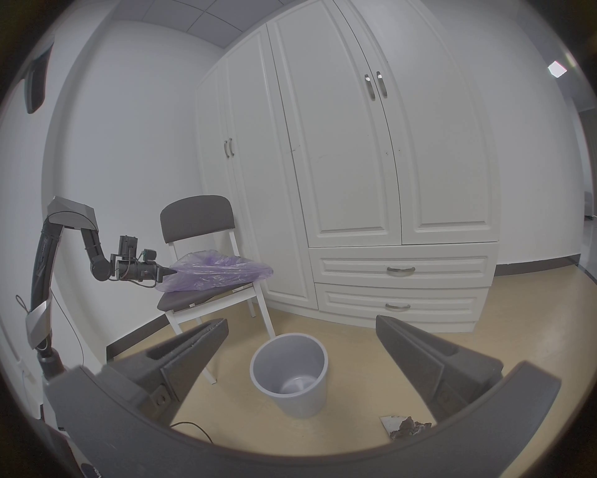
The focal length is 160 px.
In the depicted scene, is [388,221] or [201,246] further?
[201,246]

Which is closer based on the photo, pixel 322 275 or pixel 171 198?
pixel 322 275

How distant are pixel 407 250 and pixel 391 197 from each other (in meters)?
0.20

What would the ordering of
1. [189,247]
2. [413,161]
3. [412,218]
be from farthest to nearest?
1. [189,247]
2. [412,218]
3. [413,161]

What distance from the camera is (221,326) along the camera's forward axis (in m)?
0.08

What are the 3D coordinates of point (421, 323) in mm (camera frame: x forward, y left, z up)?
(567, -558, -381)

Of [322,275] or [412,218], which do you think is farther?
[322,275]

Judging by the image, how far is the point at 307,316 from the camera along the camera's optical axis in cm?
90.3

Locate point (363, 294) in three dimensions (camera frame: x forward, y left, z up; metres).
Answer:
(0.676, -0.296, -0.247)

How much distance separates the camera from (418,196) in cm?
46.8

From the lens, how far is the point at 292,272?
2.777ft

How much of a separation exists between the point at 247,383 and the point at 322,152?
3.276 ft

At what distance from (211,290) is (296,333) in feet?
1.04

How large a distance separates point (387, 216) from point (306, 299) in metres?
0.59

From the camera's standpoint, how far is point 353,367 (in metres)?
0.53

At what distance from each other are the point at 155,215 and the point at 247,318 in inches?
37.25

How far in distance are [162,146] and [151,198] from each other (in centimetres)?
38.7

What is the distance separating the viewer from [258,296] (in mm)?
597

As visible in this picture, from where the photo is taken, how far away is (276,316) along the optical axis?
95.8cm

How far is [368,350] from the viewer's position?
0.59m

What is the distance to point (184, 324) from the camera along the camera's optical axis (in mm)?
930

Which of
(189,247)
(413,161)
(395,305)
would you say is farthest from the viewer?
(189,247)

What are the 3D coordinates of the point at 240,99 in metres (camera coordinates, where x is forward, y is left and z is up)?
(0.691, 0.318, 0.775)
